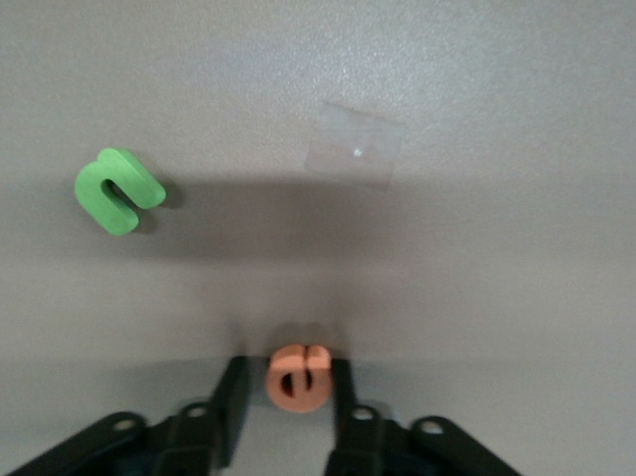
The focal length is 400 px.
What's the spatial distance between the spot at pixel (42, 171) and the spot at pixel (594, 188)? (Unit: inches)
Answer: 7.7 inches
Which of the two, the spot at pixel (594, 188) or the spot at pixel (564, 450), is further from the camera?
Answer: the spot at pixel (564, 450)
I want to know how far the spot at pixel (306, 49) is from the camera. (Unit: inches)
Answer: 5.1 inches
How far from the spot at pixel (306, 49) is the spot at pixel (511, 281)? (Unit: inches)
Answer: 4.3 inches
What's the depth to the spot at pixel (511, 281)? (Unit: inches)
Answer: 5.7 inches
